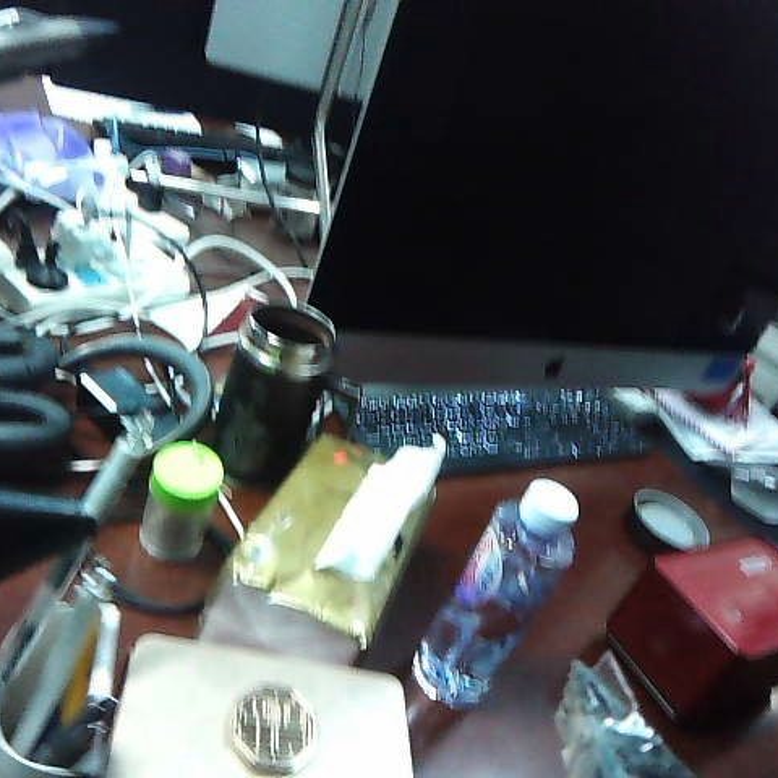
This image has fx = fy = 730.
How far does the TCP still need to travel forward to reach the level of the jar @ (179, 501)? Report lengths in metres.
0.340 metres from the fingertips.

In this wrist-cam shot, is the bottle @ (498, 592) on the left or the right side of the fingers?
Right, as far as I can tell.

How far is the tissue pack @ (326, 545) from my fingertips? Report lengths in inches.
The tissue pack @ (326, 545) is 15.8 inches away.

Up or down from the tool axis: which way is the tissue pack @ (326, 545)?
Move down.

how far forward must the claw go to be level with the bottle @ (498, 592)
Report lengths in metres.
Looks like 0.279 metres.

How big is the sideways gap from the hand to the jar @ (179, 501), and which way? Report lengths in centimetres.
Around 11.5 centimetres to the left.

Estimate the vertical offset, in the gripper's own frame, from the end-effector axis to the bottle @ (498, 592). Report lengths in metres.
Move 0.283 metres down.

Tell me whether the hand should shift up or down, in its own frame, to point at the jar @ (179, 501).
The gripper should go down.

